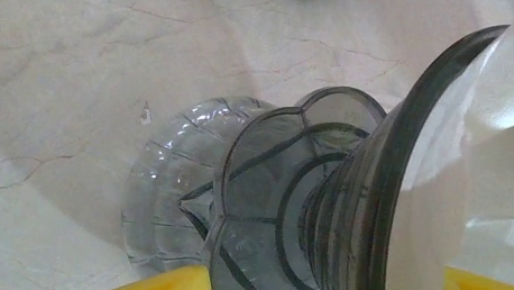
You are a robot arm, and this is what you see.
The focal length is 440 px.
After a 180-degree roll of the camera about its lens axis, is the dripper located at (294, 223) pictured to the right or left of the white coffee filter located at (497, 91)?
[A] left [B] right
[B]

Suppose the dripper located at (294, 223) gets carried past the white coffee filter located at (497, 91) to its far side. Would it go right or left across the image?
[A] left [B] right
[B]

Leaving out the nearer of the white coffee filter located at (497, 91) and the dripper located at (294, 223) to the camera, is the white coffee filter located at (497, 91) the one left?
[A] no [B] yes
[A]

